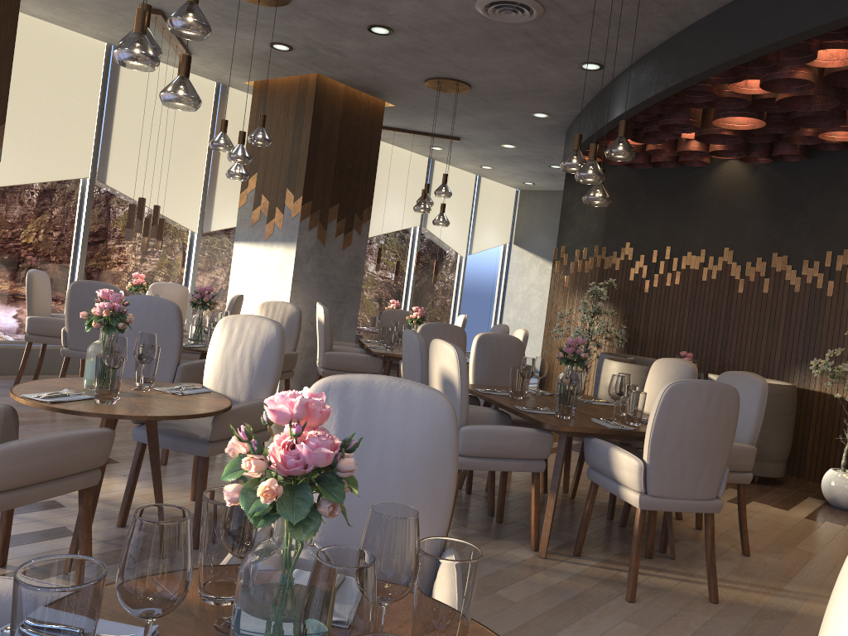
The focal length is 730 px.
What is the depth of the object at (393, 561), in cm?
107.5
